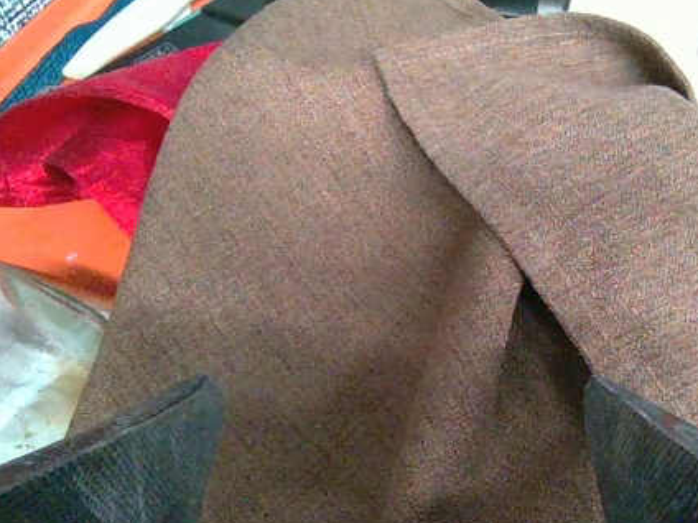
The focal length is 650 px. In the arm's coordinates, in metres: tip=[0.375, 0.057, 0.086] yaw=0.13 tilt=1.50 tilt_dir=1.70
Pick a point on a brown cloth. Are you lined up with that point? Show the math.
Brown cloth: at (423, 326)
Spot straight below the gripper: (375, 460)
Error right in the image ≈ 0.014 m
Error up in the image ≈ 0.039 m
Image right, in the arm's axes = (cos(yaw), sin(yaw)) = (cos(0.13), sin(0.13)) = (0.992, 0.130)
Image up, in the arm's axes = (-sin(yaw), cos(yaw)) = (-0.130, 0.992)
Move = error right × image right + error up × image up = 0.014 × (0.992, 0.130) + 0.039 × (-0.130, 0.992) = (0.009, 0.041) m
New position = tip + move = (0.375, 0.057) + (0.009, 0.041) = (0.384, 0.098) m
Distance to move = √(0.009² + 0.041²) = 0.042 m
Lined up (within 0.02 m)? 0.042 ≥ 0.02, so no
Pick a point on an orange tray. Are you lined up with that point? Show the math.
Orange tray: at (37, 244)
Spot straight below the gripper: (375, 460)
Error right in the image ≈ -0.143 m
Error up in the image ≈ 0.104 m
Image right, in the arm's axes = (cos(yaw), sin(yaw)) = (cos(0.13), sin(0.13)) = (0.992, 0.130)
Image up, in the arm's axes = (-sin(yaw), cos(yaw)) = (-0.130, 0.992)
Move = error right × image right + error up × image up = -0.143 × (0.992, 0.130) + 0.104 × (-0.130, 0.992) = (-0.155, 0.085) m
New position = tip + move = (0.375, 0.057) + (-0.155, 0.085) = (0.220, 0.142) m
Distance to move = √((-0.155)² + 0.085²) = 0.177 m
Lined up (within 0.02 m)? 0.177 ≥ 0.02, so no
